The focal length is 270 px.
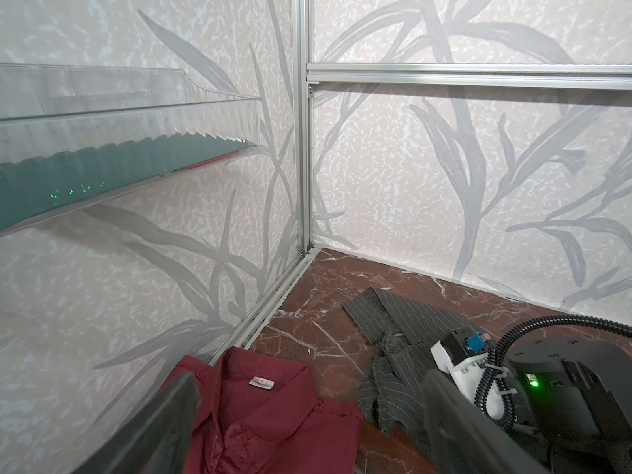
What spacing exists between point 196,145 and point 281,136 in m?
0.36

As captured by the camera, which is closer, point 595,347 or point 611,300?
point 595,347

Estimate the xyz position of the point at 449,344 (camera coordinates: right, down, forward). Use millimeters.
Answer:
(154, 116, 312)

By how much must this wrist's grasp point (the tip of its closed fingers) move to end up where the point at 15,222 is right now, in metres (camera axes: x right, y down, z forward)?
(-0.171, -0.058, 0.055)

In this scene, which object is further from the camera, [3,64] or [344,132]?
[344,132]

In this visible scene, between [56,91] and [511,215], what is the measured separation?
2.291 ft

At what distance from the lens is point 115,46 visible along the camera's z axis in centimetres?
26.3

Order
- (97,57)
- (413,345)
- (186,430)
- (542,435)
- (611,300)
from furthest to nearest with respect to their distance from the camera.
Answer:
(611,300)
(413,345)
(97,57)
(542,435)
(186,430)

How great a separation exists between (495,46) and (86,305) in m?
0.67

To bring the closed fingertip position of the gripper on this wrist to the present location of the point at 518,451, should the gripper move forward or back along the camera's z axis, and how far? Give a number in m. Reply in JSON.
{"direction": "back", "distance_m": 0.032}

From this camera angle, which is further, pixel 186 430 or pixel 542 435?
pixel 542 435

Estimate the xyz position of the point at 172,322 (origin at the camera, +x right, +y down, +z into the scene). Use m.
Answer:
(-0.221, 0.123, 0.404)

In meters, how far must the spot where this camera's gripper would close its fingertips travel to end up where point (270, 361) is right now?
0.34

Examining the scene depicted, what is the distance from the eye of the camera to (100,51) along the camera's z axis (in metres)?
0.25

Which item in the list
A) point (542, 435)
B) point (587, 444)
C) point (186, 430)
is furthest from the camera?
point (542, 435)

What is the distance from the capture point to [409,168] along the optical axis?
1.899ft

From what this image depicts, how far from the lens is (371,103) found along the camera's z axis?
1.805 feet

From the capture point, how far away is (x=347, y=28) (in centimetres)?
50.9

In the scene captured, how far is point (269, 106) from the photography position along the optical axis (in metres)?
0.51

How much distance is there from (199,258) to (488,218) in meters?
0.57

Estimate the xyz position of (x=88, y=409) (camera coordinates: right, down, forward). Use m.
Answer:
(-0.275, 0.194, 0.314)

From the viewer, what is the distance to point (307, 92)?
22.31 inches

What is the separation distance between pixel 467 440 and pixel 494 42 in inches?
22.21

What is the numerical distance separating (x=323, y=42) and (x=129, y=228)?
483mm

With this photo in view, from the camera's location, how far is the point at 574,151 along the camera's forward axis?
460mm

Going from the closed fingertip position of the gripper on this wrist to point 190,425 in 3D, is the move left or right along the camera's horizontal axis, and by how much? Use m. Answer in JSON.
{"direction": "left", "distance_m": 0.040}

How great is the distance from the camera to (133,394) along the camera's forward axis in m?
0.37
